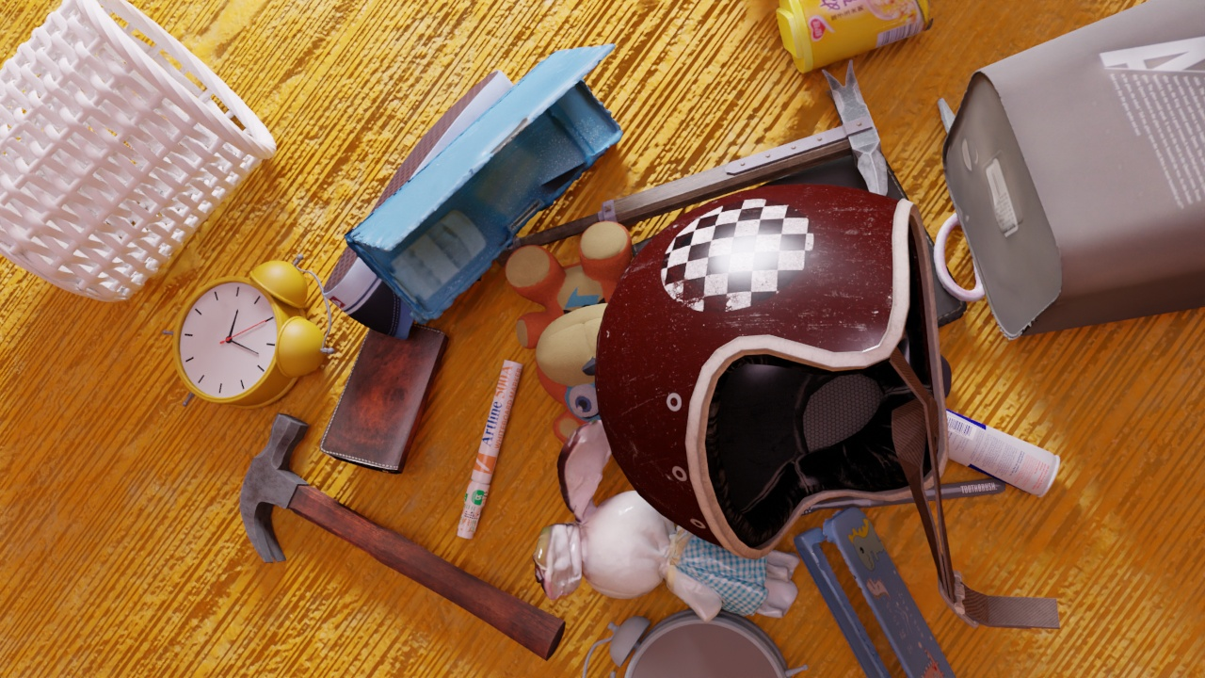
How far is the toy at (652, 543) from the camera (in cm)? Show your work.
Edge pixels: (561, 449), (790, 607)
Actual size: about 20.3 cm
Size in the image = sqrt((790 - 561)^2 + (607 - 449)^2) = 278 px
Focal length: about 860 px
Distance = focal length * actual size / size in the image = 860 * 20.3 / 278 = 62.8 cm
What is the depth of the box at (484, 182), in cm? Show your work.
Edge pixels: (367, 267), (613, 46)
Actual size: about 24.5 cm
Size in the image = sqrt((613 - 367)^2 + (267 - 46)^2) = 331 px
Distance = focal length * actual size / size in the image = 860 * 24.5 / 331 = 63.7 cm
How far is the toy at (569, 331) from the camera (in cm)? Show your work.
Edge pixels: (523, 246), (563, 441)
Actual size: about 15.2 cm
Size in the image = sqrt((563 - 523)^2 + (441 - 246)^2) = 199 px
Distance = focal length * actual size / size in the image = 860 * 15.2 / 199 = 65.7 cm
